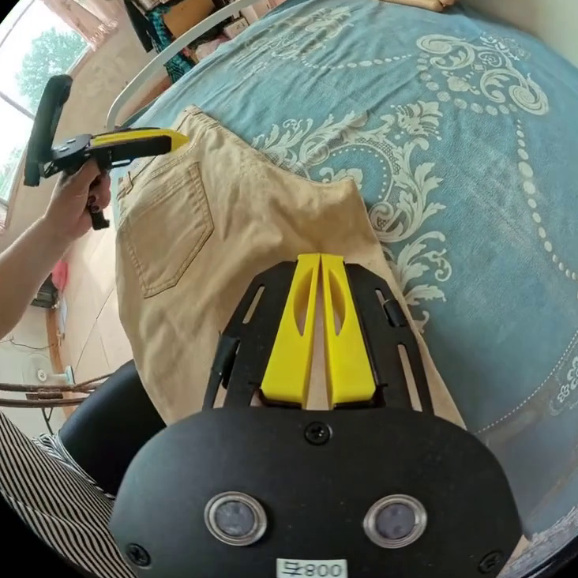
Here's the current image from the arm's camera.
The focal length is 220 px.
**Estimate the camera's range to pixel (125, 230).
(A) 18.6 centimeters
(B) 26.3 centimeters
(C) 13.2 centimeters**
B

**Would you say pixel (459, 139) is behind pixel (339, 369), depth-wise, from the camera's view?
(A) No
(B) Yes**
B

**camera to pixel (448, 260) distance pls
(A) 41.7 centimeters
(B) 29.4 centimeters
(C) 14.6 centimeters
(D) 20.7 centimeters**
C

